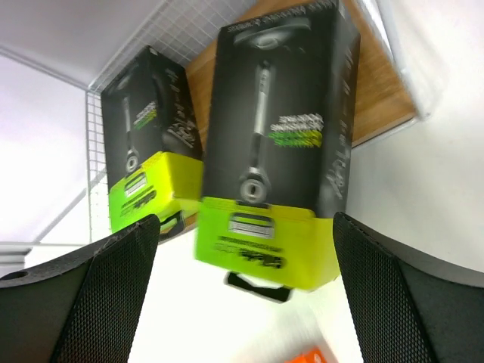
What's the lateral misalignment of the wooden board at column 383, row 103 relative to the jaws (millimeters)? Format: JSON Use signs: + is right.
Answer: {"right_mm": 102}
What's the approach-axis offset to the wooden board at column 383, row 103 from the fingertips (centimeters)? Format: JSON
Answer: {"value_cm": 9.9}
